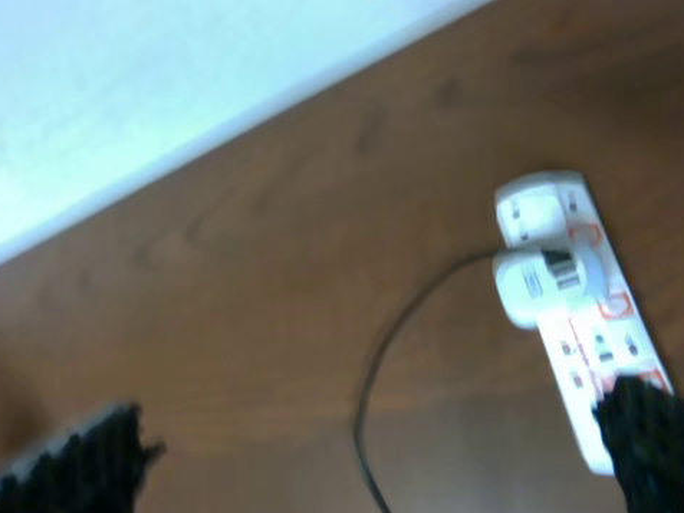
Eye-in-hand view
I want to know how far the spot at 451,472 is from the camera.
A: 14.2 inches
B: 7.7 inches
A
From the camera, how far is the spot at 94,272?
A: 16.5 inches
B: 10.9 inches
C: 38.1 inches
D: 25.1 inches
D
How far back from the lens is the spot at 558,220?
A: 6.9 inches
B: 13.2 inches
B
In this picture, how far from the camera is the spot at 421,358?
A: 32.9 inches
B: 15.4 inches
B
